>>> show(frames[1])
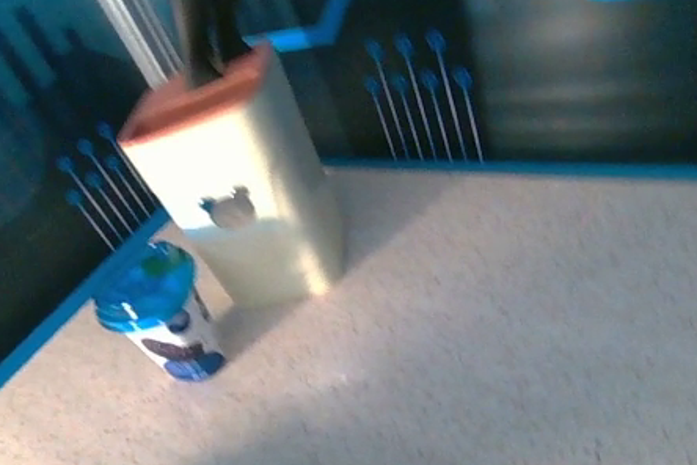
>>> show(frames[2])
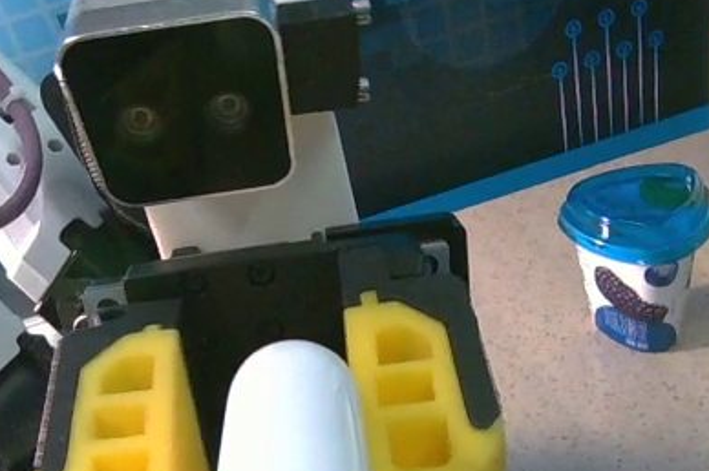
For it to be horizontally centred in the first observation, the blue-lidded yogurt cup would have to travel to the right.
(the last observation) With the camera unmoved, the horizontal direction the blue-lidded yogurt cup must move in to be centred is left.
